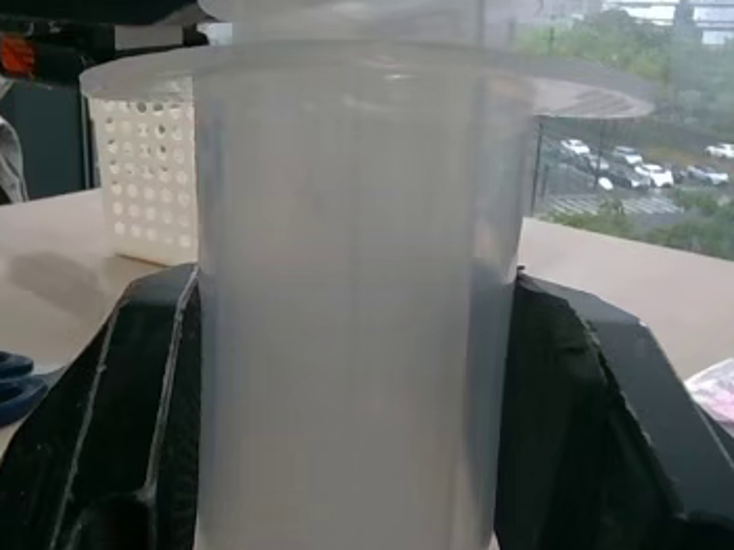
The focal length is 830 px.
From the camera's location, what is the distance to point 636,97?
3.17 inches

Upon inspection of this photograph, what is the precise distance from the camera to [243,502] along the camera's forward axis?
0.272 ft

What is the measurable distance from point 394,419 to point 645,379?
0.022 metres

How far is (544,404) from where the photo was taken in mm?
76

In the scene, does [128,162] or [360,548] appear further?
[128,162]

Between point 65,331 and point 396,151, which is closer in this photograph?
point 396,151

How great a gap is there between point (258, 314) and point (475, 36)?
33mm

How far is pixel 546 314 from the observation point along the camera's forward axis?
0.269 ft

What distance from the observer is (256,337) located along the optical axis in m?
0.080

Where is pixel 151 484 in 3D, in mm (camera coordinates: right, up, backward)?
(-16, -15, -59)

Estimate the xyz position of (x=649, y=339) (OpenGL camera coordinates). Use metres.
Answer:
(0.025, -0.006, -0.079)

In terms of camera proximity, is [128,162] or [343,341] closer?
[343,341]

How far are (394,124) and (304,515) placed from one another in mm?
38

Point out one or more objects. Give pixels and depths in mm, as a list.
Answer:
- syringe (360, 321): 77 mm

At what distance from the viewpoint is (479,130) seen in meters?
0.077

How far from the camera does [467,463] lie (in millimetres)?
81

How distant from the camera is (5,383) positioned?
360 millimetres
